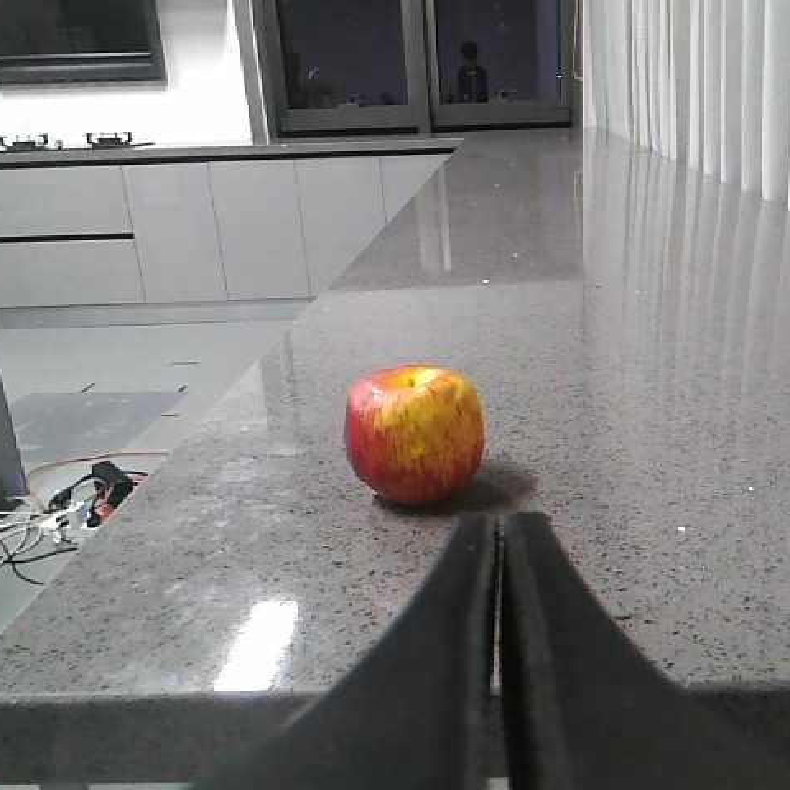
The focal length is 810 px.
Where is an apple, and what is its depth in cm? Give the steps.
Pixel: (413, 432)
Edge pixels: (344, 435), (484, 435)
Size in the image = 484 − 344 = 140 px
Physical size ≈ 7.0 cm
Depth = focal length × physical size ÷ size in the image = 810 × 7.0 ÷ 140 = 40.5 cm
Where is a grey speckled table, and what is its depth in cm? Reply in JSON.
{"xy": [767, 496], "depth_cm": 41.4}
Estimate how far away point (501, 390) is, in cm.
57.7
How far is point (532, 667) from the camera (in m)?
0.08
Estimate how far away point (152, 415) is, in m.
2.92
